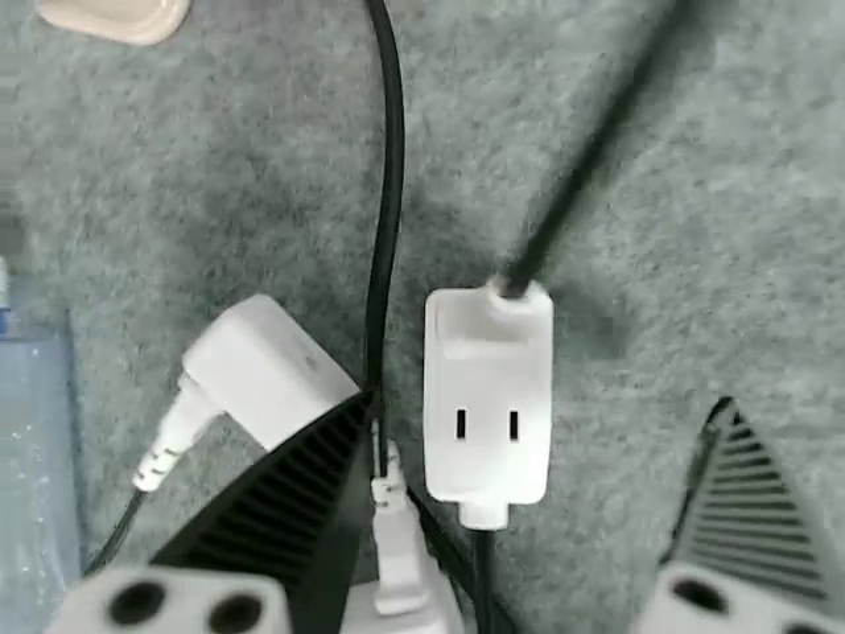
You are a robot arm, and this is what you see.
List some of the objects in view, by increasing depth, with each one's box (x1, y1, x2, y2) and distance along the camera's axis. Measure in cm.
1. white power adapter: [424, 280, 553, 531], 12.5 cm
2. black cable: [471, 531, 495, 634], 13.7 cm
3. white power adapter: [133, 295, 359, 491], 14.1 cm
4. black cable: [408, 489, 519, 634], 15.9 cm
5. black cable: [363, 0, 405, 477], 16.2 cm
6. black cable: [84, 489, 148, 576], 20.7 cm
7. clear plastic bottle: [0, 256, 81, 634], 21.2 cm

